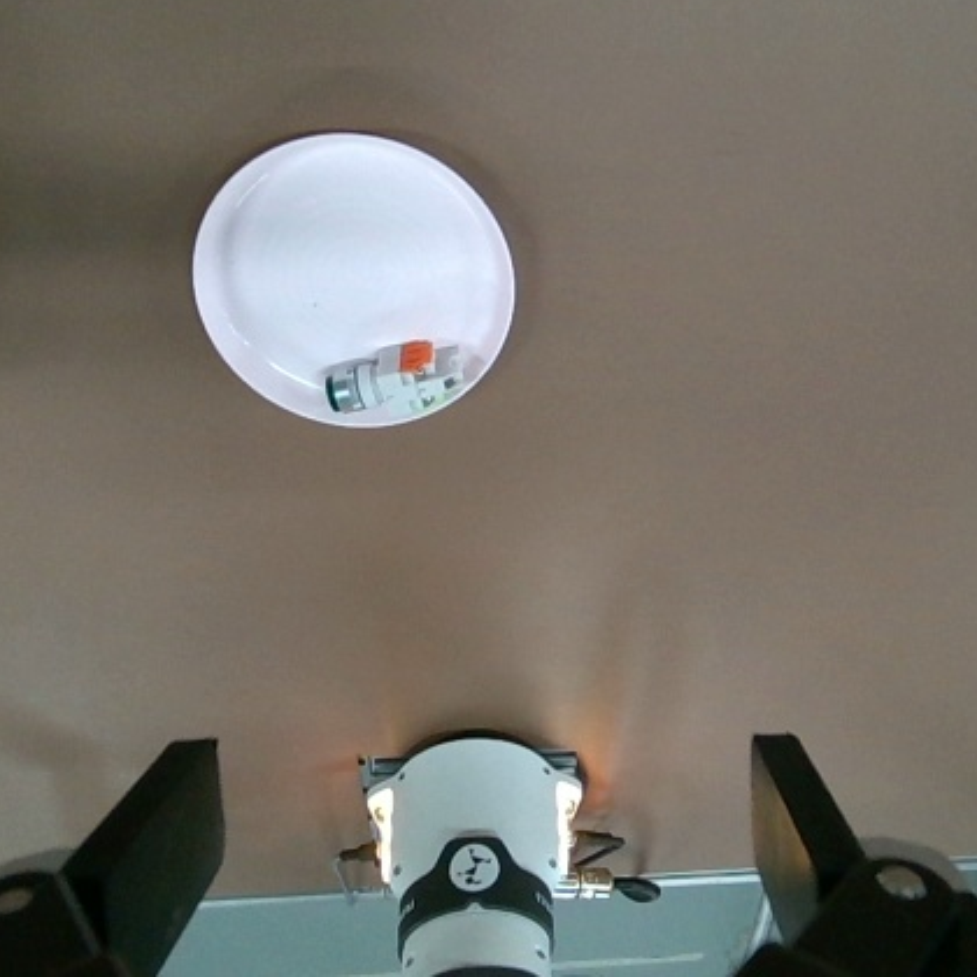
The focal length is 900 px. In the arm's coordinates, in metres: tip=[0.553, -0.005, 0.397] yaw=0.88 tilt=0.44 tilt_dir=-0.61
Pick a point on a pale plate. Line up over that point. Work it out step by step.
Pale plate: pixel (345, 245)
Going straight down, the gripper lands at: (487, 155)
Error right in the picture ≈ -0.085 m
Error up in the picture ≈ -0.048 m
Picture right, in the arm's axes = (cos(yaw), sin(yaw)) = (cos(0.88), sin(0.88)) = (0.637, 0.771)
Picture up, in the arm's axes = (-sin(yaw), cos(yaw)) = (-0.771, 0.637)
Move = error right × picture right + error up × picture up = -0.085 × (0.637, 0.771) + (-0.048) × (-0.771, 0.637) = (-0.017, -0.096) m
New position = tip + move = (0.553, -0.005) + (-0.017, -0.096) = (0.536, -0.101) m
Length of the move = √((-0.017)² + (-0.096)²) = 0.097 m
Lined up to begin with (within 0.02 m)? 0.097 ≥ 0.02, so no
